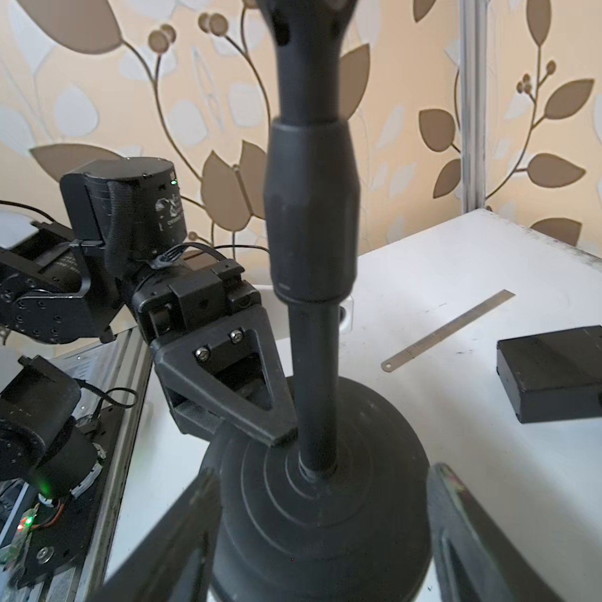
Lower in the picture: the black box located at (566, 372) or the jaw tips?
the jaw tips
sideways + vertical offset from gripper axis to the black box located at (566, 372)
230 millimeters right; 114 millimeters down
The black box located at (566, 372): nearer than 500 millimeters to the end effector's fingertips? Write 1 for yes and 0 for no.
1
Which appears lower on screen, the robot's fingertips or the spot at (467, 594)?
the spot at (467, 594)
